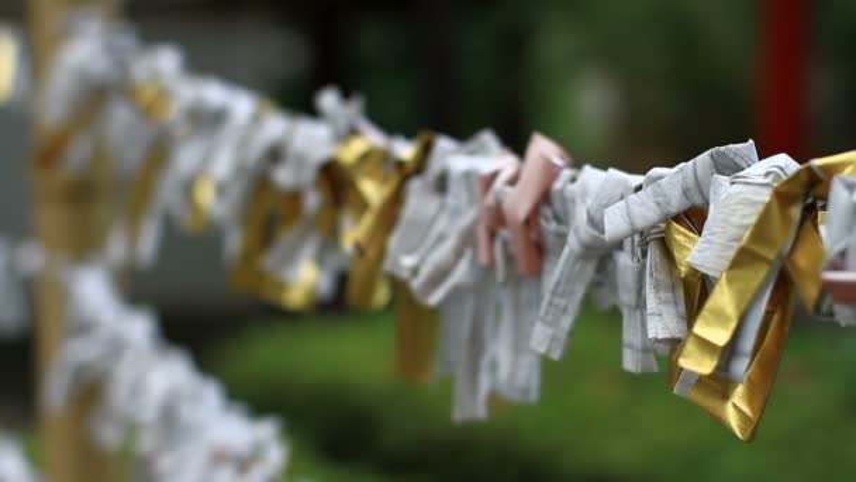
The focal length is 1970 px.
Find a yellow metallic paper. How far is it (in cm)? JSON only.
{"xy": [373, 210], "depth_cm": 101.2}
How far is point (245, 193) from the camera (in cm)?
120.4
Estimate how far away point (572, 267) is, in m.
0.846
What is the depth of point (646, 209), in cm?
77.8
